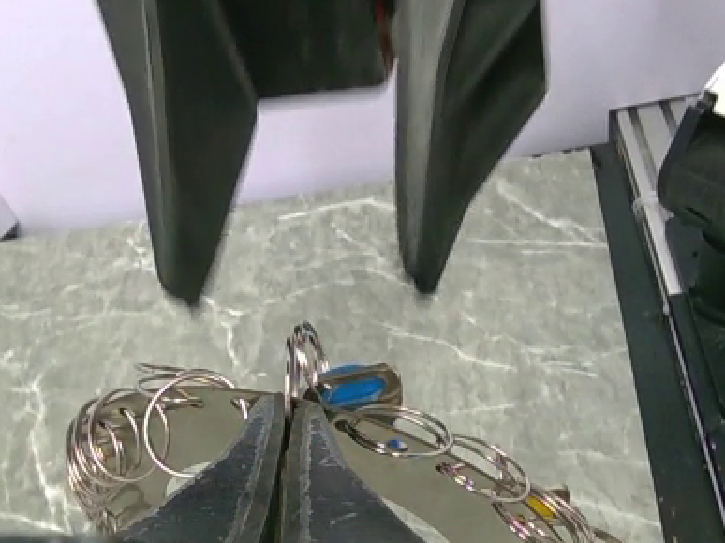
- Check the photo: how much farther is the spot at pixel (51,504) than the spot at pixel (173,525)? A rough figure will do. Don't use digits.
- Forty-five centimetres.
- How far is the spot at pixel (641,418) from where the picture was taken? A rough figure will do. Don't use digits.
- Forty-eight centimetres.
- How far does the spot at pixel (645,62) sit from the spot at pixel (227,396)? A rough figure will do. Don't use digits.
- Sixty-eight centimetres.
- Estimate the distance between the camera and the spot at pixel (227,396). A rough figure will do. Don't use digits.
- Fifteen centimetres.
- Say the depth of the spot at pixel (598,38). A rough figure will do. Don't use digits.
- Seventy-two centimetres.
